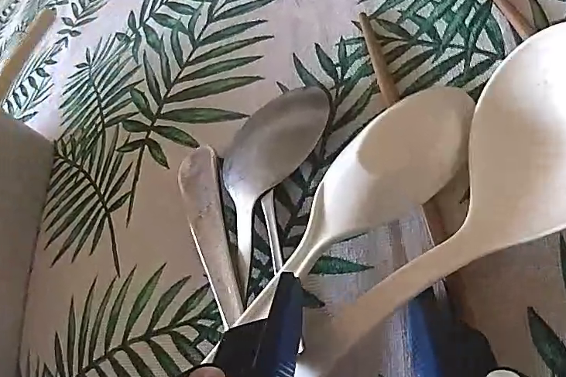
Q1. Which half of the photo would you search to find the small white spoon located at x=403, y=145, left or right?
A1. right

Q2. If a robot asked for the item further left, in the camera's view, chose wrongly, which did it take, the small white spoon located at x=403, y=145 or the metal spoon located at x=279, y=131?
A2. the small white spoon

